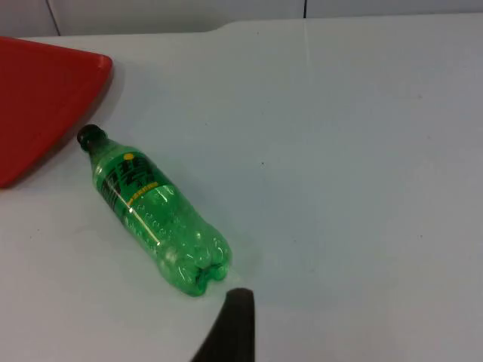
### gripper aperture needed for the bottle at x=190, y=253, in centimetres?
Around 6.2 centimetres, I'd say.

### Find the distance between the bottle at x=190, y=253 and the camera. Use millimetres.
About 408 millimetres.

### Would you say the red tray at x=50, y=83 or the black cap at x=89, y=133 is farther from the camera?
The red tray is deeper.

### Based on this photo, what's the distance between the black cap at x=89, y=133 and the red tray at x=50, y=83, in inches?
~6.6 inches

